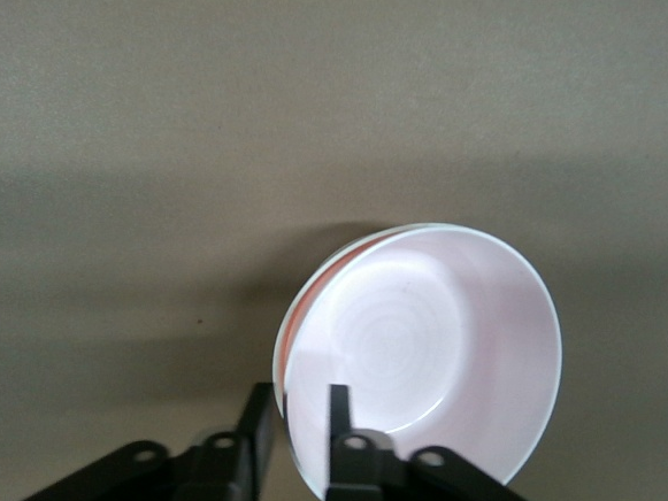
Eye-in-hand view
### Taking depth into account, what's the distance between the pink bowl at [429, 334] and the point at [497, 170], in inches? Return JSON.
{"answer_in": 3.3}

### Taking depth into account, what's the distance between the point at [494, 139] and the point at [236, 495], in inches? Return JSON.
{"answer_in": 7.1}

### Taking depth into account, what's the distance between the point at [532, 144] and the point at [192, 384], in inches? Return JSON.
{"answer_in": 7.9}

### Taking depth into account, what's the distance between the point at [376, 135] and the point at [62, 98], in inches? Return JSON.
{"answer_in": 5.2}

